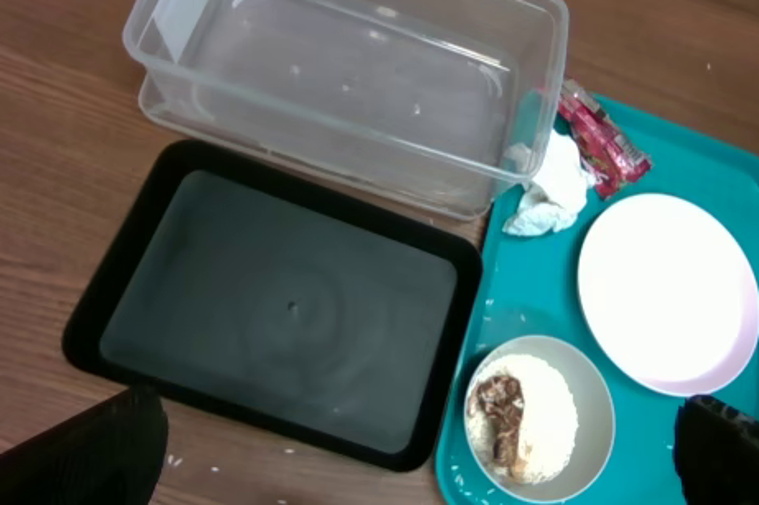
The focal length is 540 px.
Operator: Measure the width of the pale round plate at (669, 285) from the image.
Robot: 0.187 m
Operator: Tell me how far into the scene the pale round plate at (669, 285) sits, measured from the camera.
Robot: 0.507 m
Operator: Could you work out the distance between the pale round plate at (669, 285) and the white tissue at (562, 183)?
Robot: 0.147 m
